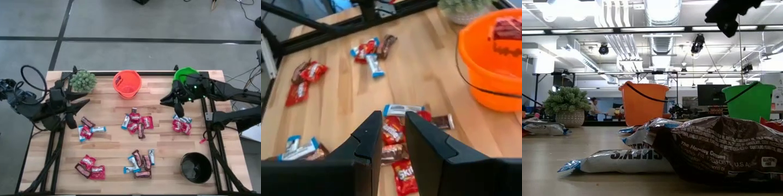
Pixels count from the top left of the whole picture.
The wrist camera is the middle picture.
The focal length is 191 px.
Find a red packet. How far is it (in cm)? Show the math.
Pixel: (512, 27)
Edge pixels: (513, 40), (514, 17)
Apparent size = √((514 − 513)² + (40 − 17)²) = 23 px
Actual size ≈ 4.4 cm
Depth = focal length × actual size ÷ apparent size = 191 × 4.4 ÷ 23 = 36.5 cm
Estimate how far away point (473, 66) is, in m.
0.284
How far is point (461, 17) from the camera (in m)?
0.503
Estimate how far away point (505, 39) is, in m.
0.367
